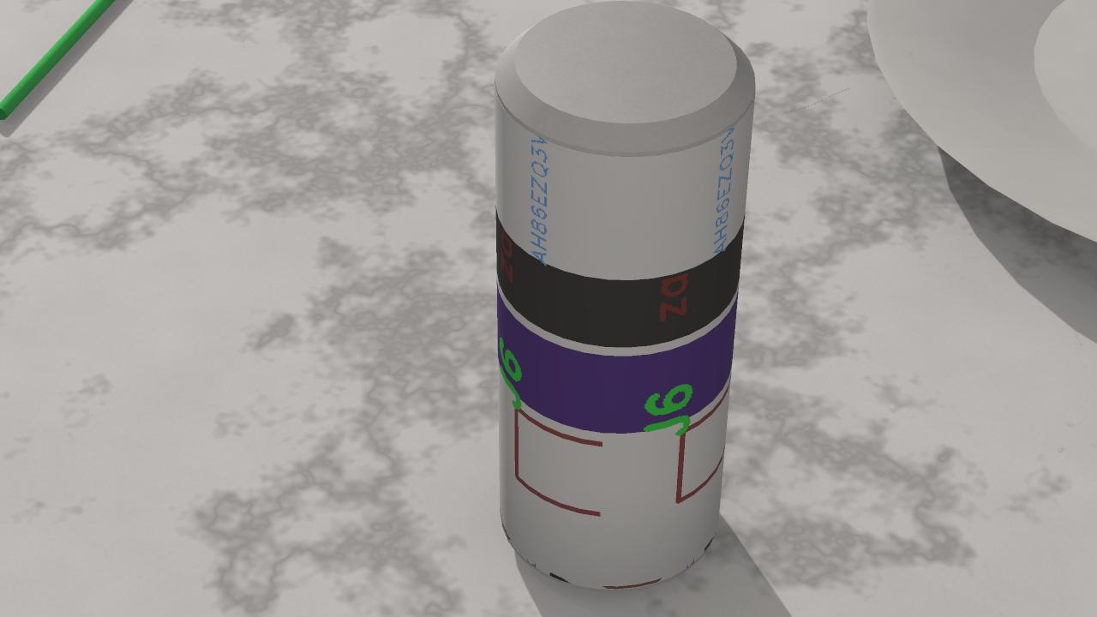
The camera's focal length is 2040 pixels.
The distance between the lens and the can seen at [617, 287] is 41.6 cm.
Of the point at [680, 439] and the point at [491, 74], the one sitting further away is the point at [491, 74].
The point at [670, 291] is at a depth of 42.0 cm.
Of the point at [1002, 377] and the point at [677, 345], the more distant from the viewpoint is the point at [1002, 377].
